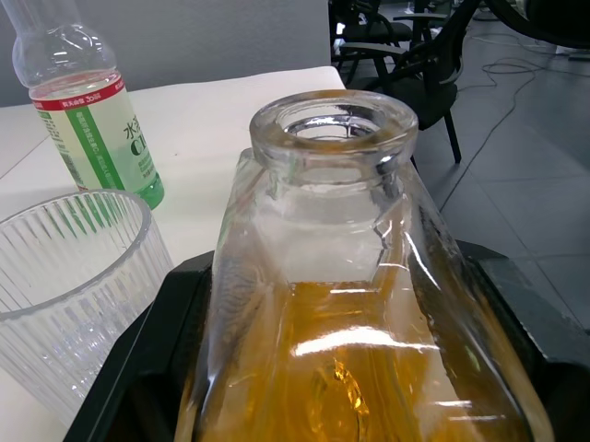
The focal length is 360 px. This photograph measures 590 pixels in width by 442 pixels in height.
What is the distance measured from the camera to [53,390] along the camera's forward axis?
120 mm

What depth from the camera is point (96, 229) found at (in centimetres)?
15.9

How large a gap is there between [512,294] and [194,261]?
0.065m

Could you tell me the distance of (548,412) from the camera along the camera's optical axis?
6.1 centimetres

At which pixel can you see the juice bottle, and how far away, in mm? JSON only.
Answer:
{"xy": [88, 121], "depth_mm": 250}

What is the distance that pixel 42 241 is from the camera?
5.89 inches

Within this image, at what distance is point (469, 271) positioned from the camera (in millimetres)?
73

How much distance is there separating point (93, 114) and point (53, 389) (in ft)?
0.627

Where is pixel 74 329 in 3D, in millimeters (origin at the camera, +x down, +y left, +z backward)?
(32, 65, -107)

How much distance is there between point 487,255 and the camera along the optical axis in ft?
0.244

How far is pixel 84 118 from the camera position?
0.249 meters

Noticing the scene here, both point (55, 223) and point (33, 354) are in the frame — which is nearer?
point (33, 354)

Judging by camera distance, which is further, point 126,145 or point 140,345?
point 126,145

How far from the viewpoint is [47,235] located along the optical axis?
151mm

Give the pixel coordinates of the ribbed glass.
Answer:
[69, 286]

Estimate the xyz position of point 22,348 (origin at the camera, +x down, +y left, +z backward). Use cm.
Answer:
(3.8, 8.0, -10.6)

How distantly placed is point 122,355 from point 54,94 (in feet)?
0.799

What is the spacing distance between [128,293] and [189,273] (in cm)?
5.2

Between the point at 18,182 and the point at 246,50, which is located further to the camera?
the point at 246,50
